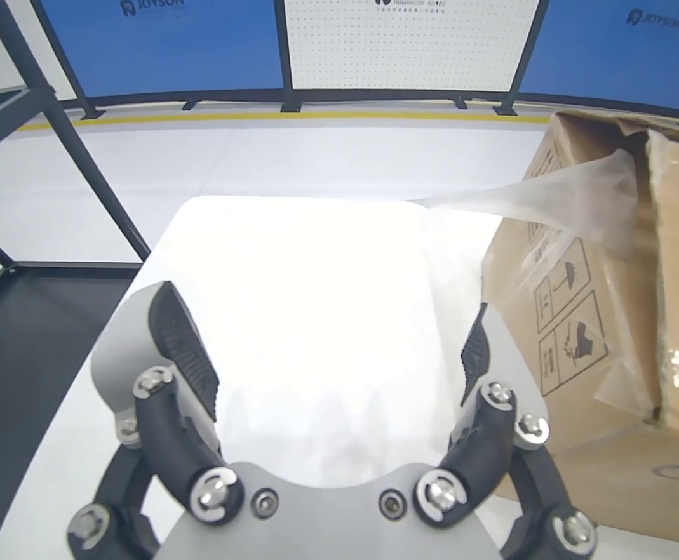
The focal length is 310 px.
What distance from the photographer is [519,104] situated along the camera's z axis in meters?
2.04

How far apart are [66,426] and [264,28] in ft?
7.34

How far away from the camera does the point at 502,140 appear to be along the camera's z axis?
5.886 feet

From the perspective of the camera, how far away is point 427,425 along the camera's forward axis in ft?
0.79

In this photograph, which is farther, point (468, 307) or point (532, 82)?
point (532, 82)

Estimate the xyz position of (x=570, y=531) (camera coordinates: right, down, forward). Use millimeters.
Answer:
(52, 56, 62)

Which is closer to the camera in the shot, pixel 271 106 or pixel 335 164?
pixel 335 164

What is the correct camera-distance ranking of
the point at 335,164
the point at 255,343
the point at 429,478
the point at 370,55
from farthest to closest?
the point at 370,55
the point at 335,164
the point at 255,343
the point at 429,478

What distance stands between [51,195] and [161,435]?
6.608ft

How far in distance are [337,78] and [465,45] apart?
791mm

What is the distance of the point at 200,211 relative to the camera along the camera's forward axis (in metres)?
0.41

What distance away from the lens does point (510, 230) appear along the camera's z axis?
291 mm

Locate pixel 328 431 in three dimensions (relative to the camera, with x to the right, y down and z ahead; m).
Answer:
(-0.009, 0.122, 0.238)

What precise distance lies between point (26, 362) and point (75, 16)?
2.33m

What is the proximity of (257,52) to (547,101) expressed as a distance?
191.2 cm

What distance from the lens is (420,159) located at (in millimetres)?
1656

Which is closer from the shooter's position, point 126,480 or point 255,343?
point 126,480

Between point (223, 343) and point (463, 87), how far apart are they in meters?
2.34

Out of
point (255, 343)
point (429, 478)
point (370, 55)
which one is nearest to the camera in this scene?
point (429, 478)

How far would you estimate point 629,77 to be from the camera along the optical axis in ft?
6.03

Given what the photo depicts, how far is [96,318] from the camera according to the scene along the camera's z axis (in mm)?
533

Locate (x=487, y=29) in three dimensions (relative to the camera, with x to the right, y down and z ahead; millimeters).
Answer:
(858, -1460, 1742)

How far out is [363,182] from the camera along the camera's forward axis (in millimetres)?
1521
